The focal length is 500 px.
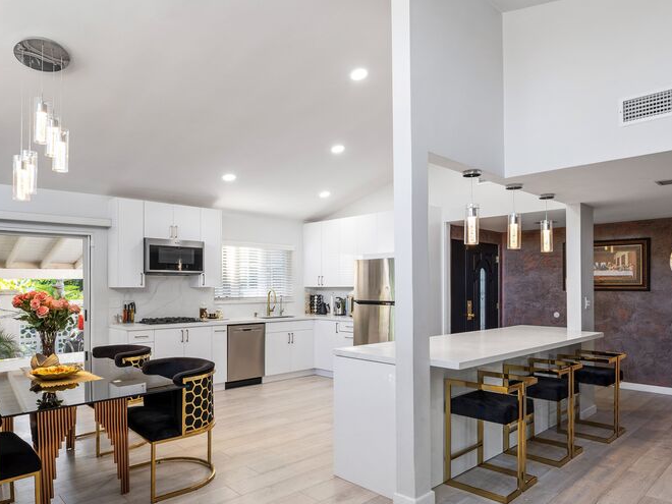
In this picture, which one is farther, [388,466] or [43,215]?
[43,215]

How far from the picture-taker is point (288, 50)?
12.7 ft

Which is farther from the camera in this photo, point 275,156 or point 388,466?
point 275,156

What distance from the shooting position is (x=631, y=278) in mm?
6215

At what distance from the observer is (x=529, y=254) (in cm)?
695

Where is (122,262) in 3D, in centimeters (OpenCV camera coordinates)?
(-242, 13, 556)

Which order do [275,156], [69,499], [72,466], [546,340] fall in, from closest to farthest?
[69,499] → [72,466] → [546,340] → [275,156]

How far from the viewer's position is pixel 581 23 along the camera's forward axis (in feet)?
11.4

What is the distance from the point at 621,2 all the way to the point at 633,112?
2.35ft

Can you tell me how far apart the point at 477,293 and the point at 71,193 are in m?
5.05

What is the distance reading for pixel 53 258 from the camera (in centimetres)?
539

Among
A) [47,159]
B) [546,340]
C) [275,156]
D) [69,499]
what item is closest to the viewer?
[69,499]

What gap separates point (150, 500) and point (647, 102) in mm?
3879

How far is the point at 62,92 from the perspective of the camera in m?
3.81

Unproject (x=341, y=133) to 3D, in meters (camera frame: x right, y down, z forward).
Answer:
(0.05, -1.24, 5.36)

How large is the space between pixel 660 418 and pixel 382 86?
4.13 metres

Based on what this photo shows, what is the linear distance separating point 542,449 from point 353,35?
3.50 metres

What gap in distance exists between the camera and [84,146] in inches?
182

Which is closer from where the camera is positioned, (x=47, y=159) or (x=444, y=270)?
(x=47, y=159)

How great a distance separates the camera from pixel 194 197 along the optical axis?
20.6 ft

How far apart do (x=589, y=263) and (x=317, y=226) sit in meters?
3.68

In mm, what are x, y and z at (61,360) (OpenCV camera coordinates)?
(-2379, 950, 4188)

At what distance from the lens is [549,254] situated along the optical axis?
688 cm
